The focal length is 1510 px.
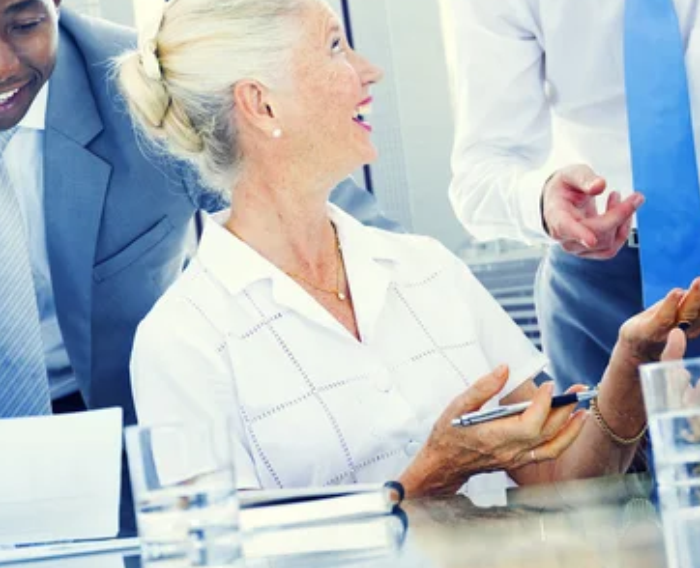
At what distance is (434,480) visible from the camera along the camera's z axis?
71.1 inches

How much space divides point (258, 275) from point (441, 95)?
6.22 ft

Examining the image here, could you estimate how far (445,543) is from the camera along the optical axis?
1333mm

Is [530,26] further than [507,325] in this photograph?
Yes

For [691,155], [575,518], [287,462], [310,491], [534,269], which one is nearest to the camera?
[575,518]

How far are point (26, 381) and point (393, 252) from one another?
1.03 meters

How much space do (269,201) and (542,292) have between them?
3.29 ft

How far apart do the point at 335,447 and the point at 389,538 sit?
614 mm

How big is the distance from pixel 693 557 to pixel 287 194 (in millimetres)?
1247

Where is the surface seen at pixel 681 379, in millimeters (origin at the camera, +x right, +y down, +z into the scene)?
(299, 86, 1369)

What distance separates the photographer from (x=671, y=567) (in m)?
1.03

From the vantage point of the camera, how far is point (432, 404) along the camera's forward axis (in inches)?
82.1

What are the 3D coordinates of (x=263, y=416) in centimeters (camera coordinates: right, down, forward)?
(-12, 18, 203)

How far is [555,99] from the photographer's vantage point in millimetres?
2941

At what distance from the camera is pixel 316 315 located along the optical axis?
209 cm

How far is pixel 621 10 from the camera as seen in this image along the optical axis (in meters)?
2.85

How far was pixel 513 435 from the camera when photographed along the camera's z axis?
5.59 ft

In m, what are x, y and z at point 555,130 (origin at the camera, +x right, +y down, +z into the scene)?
(0.41, -0.31, 3.00)

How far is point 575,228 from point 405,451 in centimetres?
52

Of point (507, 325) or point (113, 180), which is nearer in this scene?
point (507, 325)

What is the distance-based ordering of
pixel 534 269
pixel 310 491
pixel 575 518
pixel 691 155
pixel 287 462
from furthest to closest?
pixel 534 269, pixel 691 155, pixel 287 462, pixel 310 491, pixel 575 518

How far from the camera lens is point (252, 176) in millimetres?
2242

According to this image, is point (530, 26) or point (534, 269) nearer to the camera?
point (530, 26)
